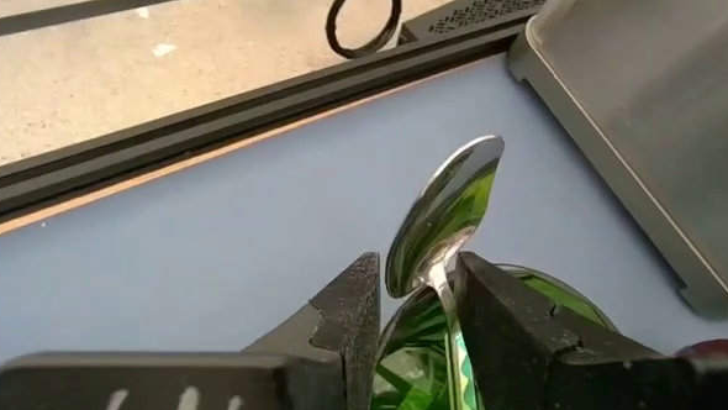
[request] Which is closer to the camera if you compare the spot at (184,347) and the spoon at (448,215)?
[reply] The spoon at (448,215)
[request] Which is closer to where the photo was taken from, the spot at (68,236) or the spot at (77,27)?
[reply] The spot at (68,236)
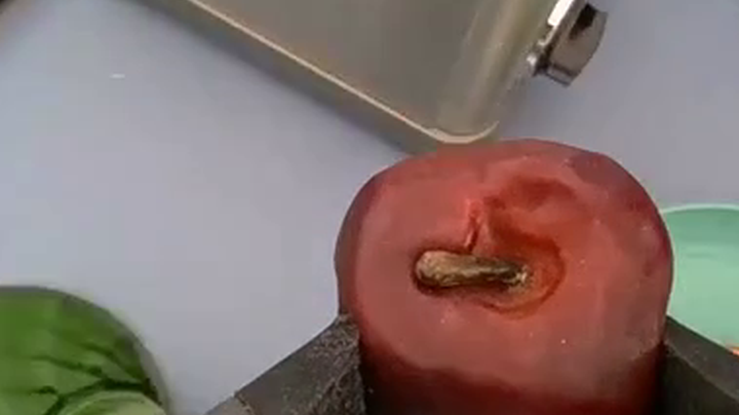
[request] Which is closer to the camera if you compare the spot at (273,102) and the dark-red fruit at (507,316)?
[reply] The dark-red fruit at (507,316)
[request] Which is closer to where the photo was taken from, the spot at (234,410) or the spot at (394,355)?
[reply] The spot at (234,410)
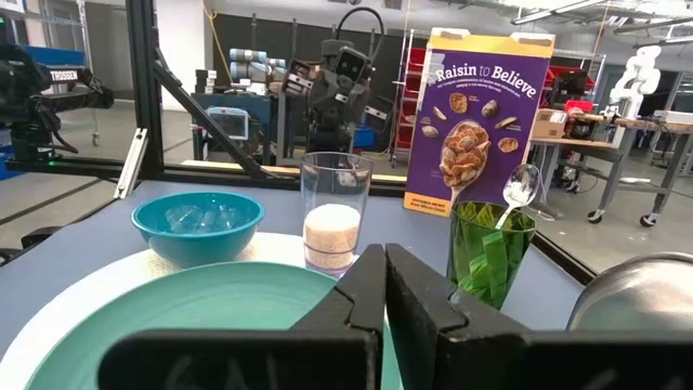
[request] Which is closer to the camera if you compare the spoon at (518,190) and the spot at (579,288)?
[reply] The spoon at (518,190)
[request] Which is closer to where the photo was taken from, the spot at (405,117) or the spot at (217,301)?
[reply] The spot at (217,301)
